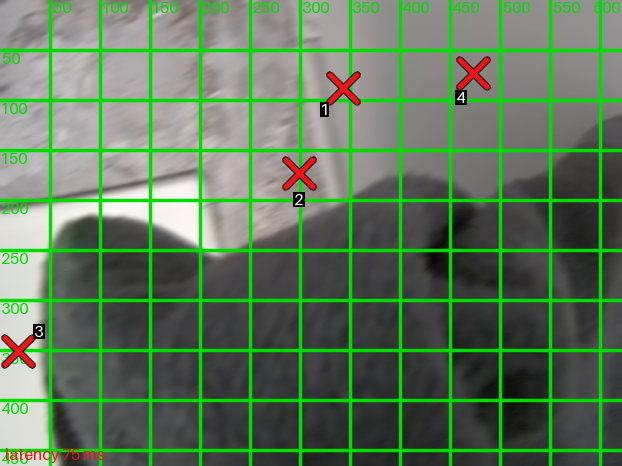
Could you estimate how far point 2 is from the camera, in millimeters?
196 mm
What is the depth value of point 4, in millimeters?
156 mm
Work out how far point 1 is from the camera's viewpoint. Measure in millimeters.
179 mm
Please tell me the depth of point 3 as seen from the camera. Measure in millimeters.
279 mm
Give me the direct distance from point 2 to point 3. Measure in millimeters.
171 mm
